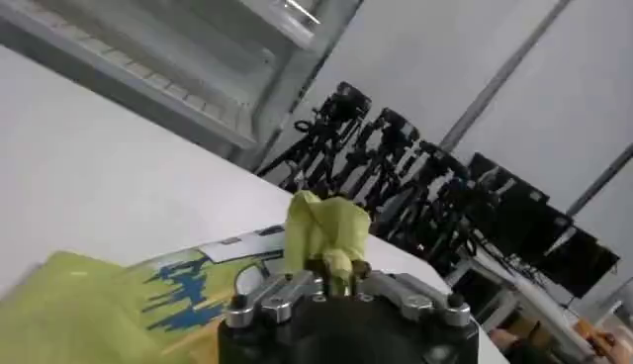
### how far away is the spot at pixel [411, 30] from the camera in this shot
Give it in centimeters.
161.6 cm.

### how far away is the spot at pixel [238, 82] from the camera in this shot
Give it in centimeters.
133.4 cm.

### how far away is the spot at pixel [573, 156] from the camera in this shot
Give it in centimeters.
227.0 cm.

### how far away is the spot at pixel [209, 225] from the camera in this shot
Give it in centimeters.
41.4 cm.

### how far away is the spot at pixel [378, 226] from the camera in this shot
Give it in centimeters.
161.3 cm.

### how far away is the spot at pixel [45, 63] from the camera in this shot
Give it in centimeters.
112.2 cm.

